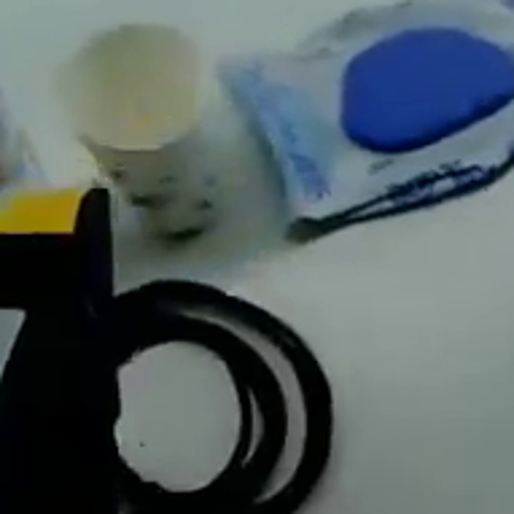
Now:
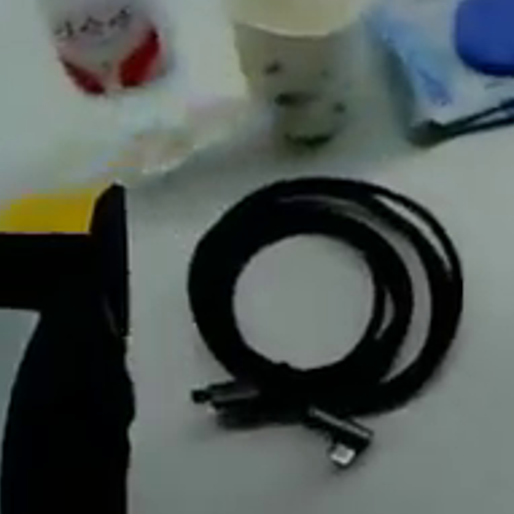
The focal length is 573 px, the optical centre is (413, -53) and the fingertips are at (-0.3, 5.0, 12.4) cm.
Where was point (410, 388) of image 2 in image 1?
[286, 509]
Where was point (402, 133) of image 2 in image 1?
[278, 226]
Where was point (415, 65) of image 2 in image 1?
[290, 150]
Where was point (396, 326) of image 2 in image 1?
[266, 449]
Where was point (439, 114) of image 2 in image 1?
[314, 209]
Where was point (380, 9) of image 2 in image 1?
[254, 76]
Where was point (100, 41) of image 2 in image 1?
out of view
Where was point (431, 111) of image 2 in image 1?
[305, 206]
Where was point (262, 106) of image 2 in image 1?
[123, 202]
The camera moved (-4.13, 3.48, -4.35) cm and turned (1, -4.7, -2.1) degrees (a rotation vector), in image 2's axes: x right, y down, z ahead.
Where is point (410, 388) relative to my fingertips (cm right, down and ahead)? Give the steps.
Same point in image 1: (286, 509)
Lens distortion: too large to triangulate
Estimated depth ≈ 16.5 cm
Right of the camera ≈ -0.1 cm
Down from the camera ≈ 16.3 cm
Offset = (right, down, depth) - fingertips = (-0.1, 16.3, 16.5) - (-0.3, 5.0, 12.4) = (0.2, 11.3, 4.1) cm
Between the fingers? no
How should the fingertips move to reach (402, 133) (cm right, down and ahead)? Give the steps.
Same point in image 1: (278, 226)
Lens distortion: too large to triangulate
Estimated depth ≈ 28.6 cm
Right of the camera ≈ -0.6 cm
Down from the camera ≈ 9.6 cm
Offset = (right, down, depth) - fingertips = (-0.6, 9.6, 28.6) - (-0.3, 5.0, 12.4) = (-0.3, 4.6, 16.2) cm
Between the fingers? no
